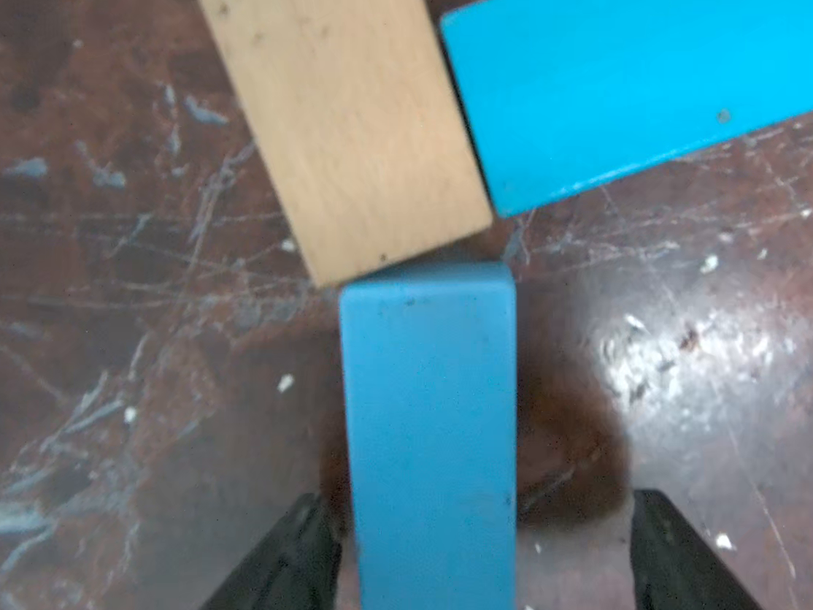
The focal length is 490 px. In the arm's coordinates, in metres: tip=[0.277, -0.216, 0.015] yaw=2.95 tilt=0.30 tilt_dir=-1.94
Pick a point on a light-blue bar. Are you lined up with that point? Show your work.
Light-blue bar: at (430, 470)
Going straight down, the gripper lands at: (479, 517)
Gap right in the picture ≈ -0.009 m
Gap up in the picture ≈ 0.016 m
Picture right, in the arm's axes = (cos(yaw), sin(yaw)) = (cos(2.95), sin(2.95)) = (-0.982, 0.190)
Picture up, in the arm's axes = (-sin(yaw), cos(yaw)) = (-0.190, -0.982)
Move = gap right × picture right + gap up × picture up = -0.009 × (-0.982, 0.190) + 0.016 × (-0.190, -0.982) = (0.006, -0.017) m
New position = tip + move = (0.277, -0.216) + (0.006, -0.017) = (0.283, -0.233) m
Length of the move = √(0.006² + (-0.017)²) = 0.018 m
Lined up (within 0.02 m)? 0.018 < 0.02, so yes
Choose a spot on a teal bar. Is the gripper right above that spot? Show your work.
Teal bar: at (744, 16)
Going straight down, the gripper lands at: (479, 517)
Gap right in the picture ≈ 0.039 m
Gap up in the picture ≈ 0.084 m
Picture right, in the arm's axes = (cos(yaw), sin(yaw)) = (cos(2.95), sin(2.95)) = (-0.982, 0.190)
Picture up, in the arm's axes = (-sin(yaw), cos(yaw)) = (-0.190, -0.982)
Move = gap right × picture right + gap up × picture up = 0.039 × (-0.982, 0.190) + 0.084 × (-0.190, -0.982) = (-0.054, -0.075) m
New position = tip + move = (0.277, -0.216) + (-0.054, -0.075) = (0.223, -0.291) m
Length of the move = √((-0.054)² + (-0.075)²) = 0.092 m
Lined up (within 0.02 m)? 0.092 ≥ 0.02, so no
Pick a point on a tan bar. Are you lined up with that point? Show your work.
Tan bar: at (304, 33)
Going straight down, the gripper lands at: (479, 517)
Gap right in the picture ≈ -0.026 m
Gap up in the picture ≈ 0.082 m
Picture right, in the arm's axes = (cos(yaw), sin(yaw)) = (cos(2.95), sin(2.95)) = (-0.982, 0.190)
Picture up, in the arm's axes = (-sin(yaw), cos(yaw)) = (-0.190, -0.982)
Move = gap right × picture right + gap up × picture up = -0.026 × (-0.982, 0.190) + 0.082 × (-0.190, -0.982) = (0.010, -0.085) m
New position = tip + move = (0.277, -0.216) + (0.010, -0.085) = (0.287, -0.301) m
Length of the move = √(0.010² + (-0.085)²) = 0.086 m
Lined up (within 0.02 m)? 0.086 ≥ 0.02, so no
